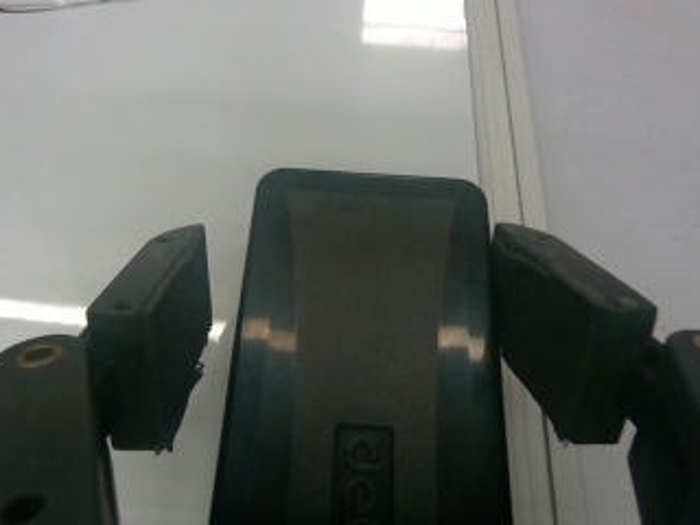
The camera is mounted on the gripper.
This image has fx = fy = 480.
What distance separates pixel [208, 381] from the camera?
Roughly 0.107 m from the viewpoint.
Straight-line distance, pixel [683, 285] to the black eraser at [359, 351]?
Around 0.110 m, point to point.
Quick one: depth of pixel [248, 447]?
Roughly 0.071 m from the viewpoint.
Could you check which is nearer to the camera, the black eraser at [359, 351] or pixel [462, 167]?
Closer: the black eraser at [359, 351]
which one closer to camera, pixel [683, 285] or pixel [698, 421]?
That would be pixel [698, 421].
Which of the two, pixel [493, 491] or pixel [572, 202], is further from the camera?
That would be pixel [572, 202].
